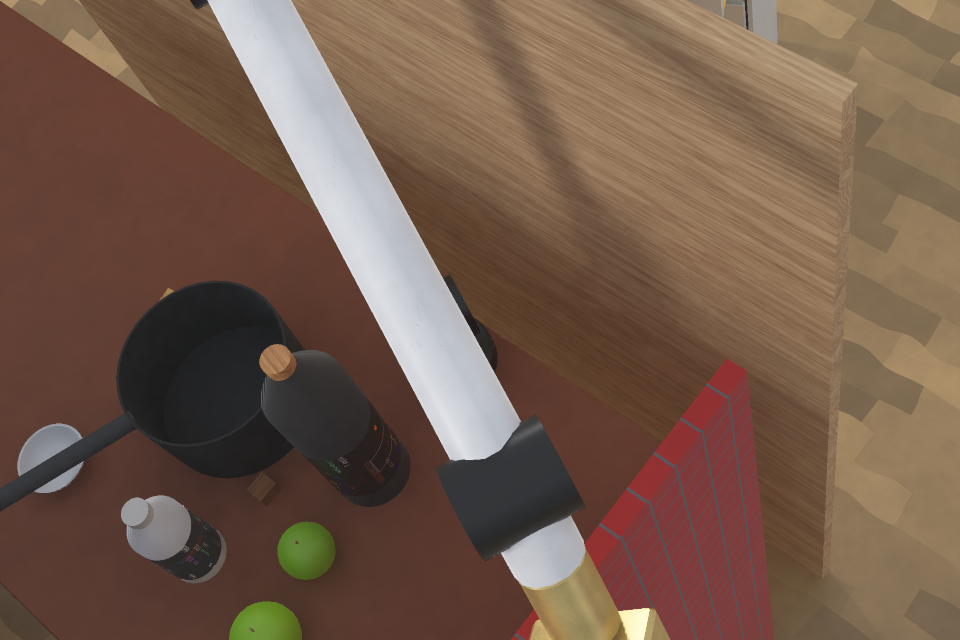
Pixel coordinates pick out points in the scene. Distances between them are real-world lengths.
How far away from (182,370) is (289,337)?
0.195 metres

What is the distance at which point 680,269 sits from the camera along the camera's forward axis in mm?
1425

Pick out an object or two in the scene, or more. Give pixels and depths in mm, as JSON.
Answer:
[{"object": "pot", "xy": [190, 386], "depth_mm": 1577}, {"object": "bottle", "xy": [174, 538], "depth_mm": 1370}]

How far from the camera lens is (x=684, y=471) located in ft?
3.578

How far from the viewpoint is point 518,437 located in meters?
0.889

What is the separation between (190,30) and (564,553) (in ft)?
4.358

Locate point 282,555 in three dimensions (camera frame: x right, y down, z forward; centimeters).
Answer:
(-21.1, 25.1, 140.8)

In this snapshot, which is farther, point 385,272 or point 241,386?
point 241,386

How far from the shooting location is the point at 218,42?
1.938 m

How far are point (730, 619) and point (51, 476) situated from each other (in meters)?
0.816

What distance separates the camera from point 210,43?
6.473ft

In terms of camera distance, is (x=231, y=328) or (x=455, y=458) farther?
(x=231, y=328)

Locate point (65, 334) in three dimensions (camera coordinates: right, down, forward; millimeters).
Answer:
(-519, 18, 1654)

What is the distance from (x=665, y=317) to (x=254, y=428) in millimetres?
509

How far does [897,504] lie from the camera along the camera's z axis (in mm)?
2158

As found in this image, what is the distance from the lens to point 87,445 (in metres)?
1.434

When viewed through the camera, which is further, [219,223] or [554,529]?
[219,223]

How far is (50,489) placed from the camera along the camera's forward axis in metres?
1.547
